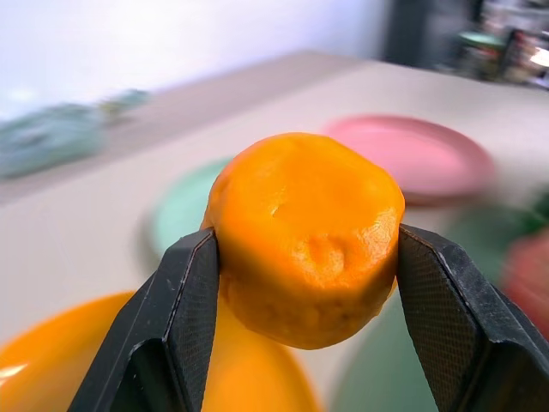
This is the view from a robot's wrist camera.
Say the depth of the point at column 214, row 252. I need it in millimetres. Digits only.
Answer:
94
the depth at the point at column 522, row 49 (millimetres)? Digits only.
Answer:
1119
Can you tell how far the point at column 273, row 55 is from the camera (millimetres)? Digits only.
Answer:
848
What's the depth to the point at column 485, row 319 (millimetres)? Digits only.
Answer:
62
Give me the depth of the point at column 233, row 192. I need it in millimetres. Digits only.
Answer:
96
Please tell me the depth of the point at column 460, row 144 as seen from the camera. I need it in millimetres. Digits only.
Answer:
416
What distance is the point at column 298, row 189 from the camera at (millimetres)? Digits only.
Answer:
99
